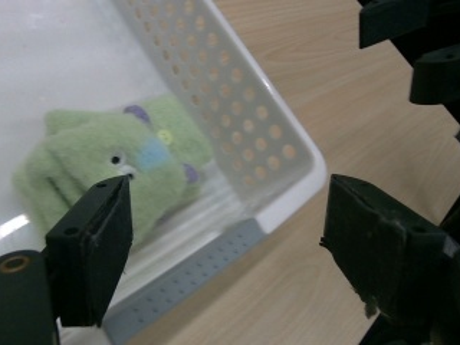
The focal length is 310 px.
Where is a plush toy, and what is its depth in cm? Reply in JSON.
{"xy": [143, 141], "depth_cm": 17.2}
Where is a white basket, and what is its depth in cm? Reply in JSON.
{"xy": [17, 59], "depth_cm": 22.0}
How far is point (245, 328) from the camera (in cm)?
21.0
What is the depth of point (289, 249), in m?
0.250
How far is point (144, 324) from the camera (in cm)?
11.2
